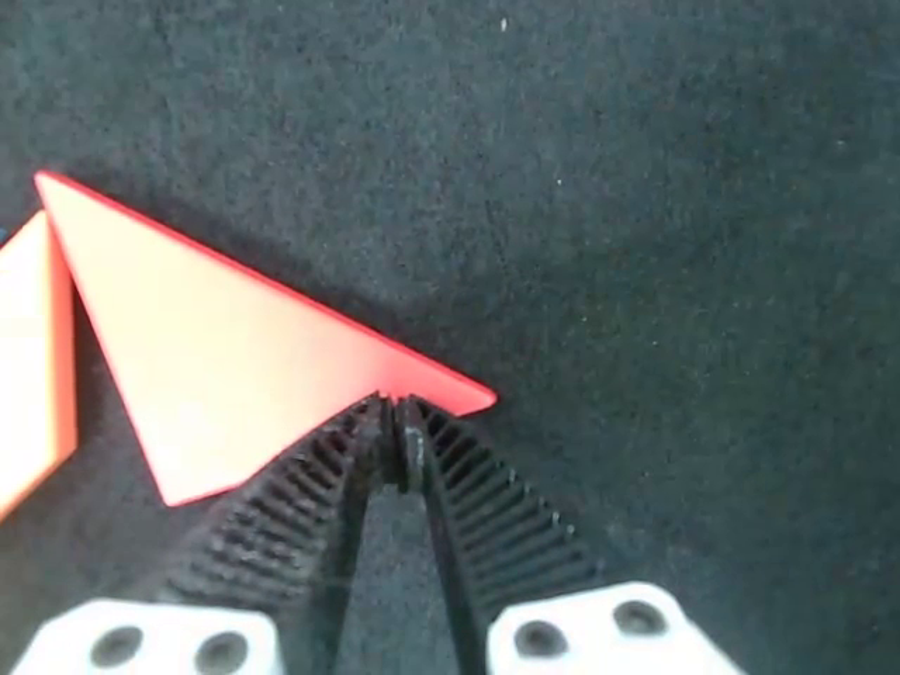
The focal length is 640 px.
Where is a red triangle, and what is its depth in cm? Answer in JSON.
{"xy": [229, 364], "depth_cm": 12.4}
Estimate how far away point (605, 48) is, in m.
0.122
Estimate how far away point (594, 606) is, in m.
0.078
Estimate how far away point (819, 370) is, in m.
0.131
